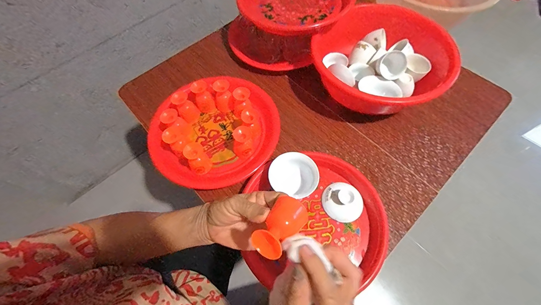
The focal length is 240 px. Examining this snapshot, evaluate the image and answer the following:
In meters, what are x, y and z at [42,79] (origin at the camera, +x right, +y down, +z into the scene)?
(-0.648, -0.208, 0.679)

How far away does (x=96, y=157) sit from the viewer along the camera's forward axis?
978 millimetres

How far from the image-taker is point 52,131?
2.646ft

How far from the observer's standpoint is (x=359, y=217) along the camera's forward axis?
41.6 centimetres

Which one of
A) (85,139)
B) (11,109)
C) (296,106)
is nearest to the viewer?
(296,106)

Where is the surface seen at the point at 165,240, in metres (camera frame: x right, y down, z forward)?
(-0.142, 0.119, 0.323)

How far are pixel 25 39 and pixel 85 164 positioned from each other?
0.507m

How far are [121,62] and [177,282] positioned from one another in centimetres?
73.1

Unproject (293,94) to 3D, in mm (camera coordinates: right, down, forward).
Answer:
(52, -135, 555)

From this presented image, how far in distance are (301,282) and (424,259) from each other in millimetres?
908

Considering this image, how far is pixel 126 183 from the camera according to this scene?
1119 mm

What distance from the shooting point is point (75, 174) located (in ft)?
3.163

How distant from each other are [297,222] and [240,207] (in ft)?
0.224

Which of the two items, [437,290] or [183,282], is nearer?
[183,282]

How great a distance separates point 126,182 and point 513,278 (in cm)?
147.4

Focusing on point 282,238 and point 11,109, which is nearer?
point 282,238

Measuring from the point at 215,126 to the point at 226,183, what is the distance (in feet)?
0.454

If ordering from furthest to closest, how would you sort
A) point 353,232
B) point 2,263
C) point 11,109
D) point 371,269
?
point 11,109 > point 353,232 > point 371,269 > point 2,263

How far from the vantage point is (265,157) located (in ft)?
1.498

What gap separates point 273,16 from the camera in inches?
21.09

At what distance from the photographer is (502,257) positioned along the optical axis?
761 mm

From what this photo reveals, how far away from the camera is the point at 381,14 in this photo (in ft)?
1.753
